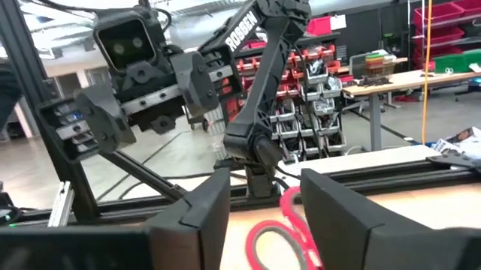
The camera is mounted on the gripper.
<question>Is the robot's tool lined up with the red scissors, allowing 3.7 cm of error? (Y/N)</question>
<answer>N</answer>
